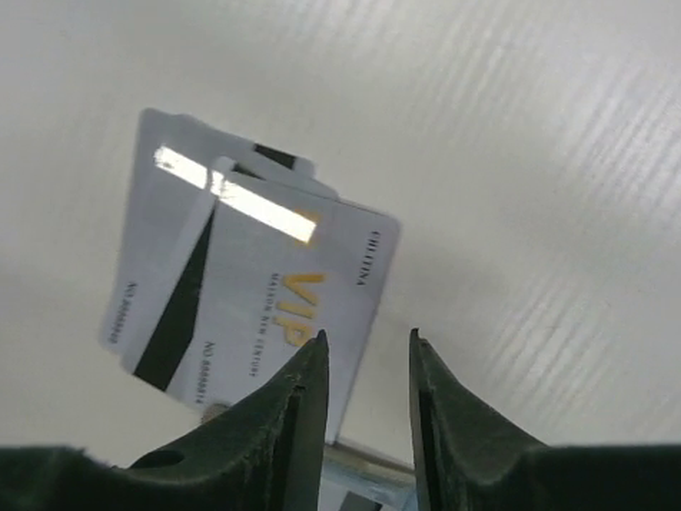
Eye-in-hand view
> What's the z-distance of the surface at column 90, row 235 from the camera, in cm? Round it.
Approximately 19 centimetres.
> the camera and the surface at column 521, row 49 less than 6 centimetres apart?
No.
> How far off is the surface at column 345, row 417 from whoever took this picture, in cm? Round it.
Approximately 19 centimetres.
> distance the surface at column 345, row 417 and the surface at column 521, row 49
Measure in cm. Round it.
Approximately 13 centimetres.
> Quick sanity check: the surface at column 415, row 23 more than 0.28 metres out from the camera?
No.
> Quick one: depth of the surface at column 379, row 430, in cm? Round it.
Approximately 19 centimetres.
